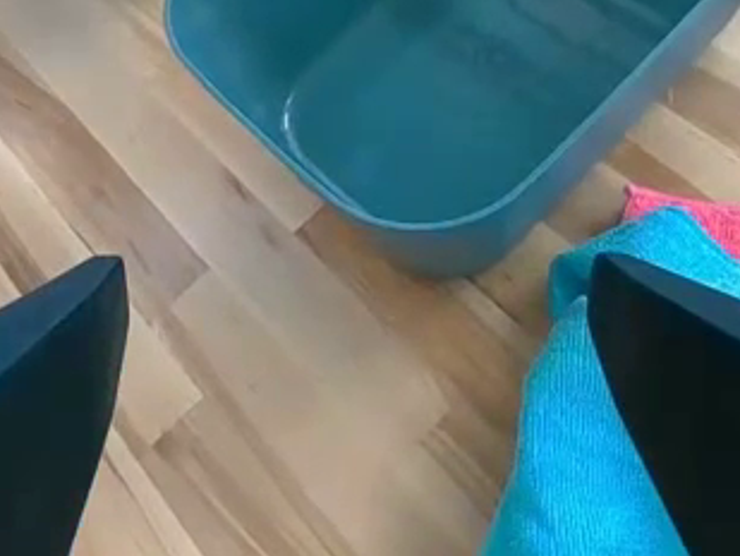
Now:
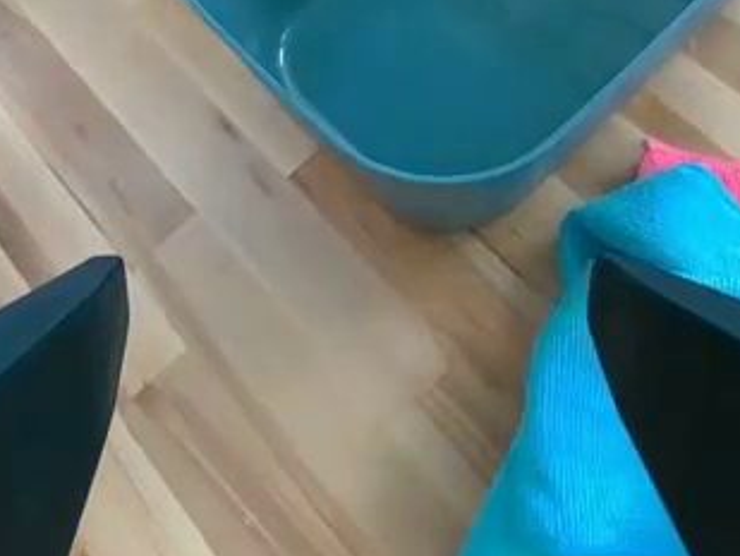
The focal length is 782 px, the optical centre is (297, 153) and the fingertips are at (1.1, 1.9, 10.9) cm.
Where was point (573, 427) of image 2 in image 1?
[564, 458]
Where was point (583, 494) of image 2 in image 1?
[576, 523]
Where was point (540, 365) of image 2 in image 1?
[530, 400]
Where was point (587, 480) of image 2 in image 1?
[579, 509]
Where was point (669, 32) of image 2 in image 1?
[638, 73]
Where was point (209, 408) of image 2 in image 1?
[222, 452]
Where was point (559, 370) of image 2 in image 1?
[549, 403]
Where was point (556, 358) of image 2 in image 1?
[546, 392]
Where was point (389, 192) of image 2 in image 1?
[386, 242]
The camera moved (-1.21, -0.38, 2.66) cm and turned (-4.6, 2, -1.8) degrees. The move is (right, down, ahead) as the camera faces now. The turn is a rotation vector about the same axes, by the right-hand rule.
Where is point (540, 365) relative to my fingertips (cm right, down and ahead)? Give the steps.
Same point in image 1: (530, 400)
Lens distortion: small
Corrected for the turn = (530, 400) rotated by (4.6, -2, 1.8) degrees = (489, 337)
Disparity in x = 489 - 540 = -51 px
Pixels from centre = 489 - 297 = 192 px
Depth = (focal length × move right - pixels from centre × move ahead) / disparity = (782 × (-1.21) - 192 × 2.66) / (-51) = (-946.22 - 510.72) / (-51) = -1456.94 / (-51) = 28.6 cm
Right of the camera = (x - centre x) × depth / focal length = (540 - 297) × 28.6 / 782 = 8.9 cm
Down from the camera = (y - centre y) × depth / focal length = (365 - 153) × 28.6 / 782 = 7.8 cm
From the fingertips = (right, down, depth) - fingertips = (8.9, 7.8, 28.6) - (1.1, 1.9, 10.9) = (7.8, 5.9, 17.7) cm
Between the fingers? no
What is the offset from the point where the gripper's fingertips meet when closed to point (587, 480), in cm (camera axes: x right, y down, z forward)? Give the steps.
Same point in image 1: (579, 509)
Lens distortion: small
Corrected for the turn = (579, 509) rotated by (4.6, -2, 1.8) degrees = (530, 440)
Disparity in x = 530 - 587 = -57 px
Pixels from centre = 530 - 297 = 233 px
Depth = (focal length × move right - pixels from centre × move ahead) / disparity = (782 × (-1.21) - 233 × 2.66) / (-57) = (-946.22 - 619.78) / (-57) = -1566 / (-57) = 27.5 cm
Right of the camera = (x - centre x) × depth / focal length = (587 - 297) × 27.5 / 782 = 10.2 cm
Down from the camera = (y - centre y) × depth / focal length = (480 - 153) × 27.5 / 782 = 11.5 cm
From the fingertips = (right, down, depth) - fingertips = (10.2, 11.5, 27.5) - (1.1, 1.9, 10.9) = (9.1, 9.6, 16.6) cm
Between the fingers? no
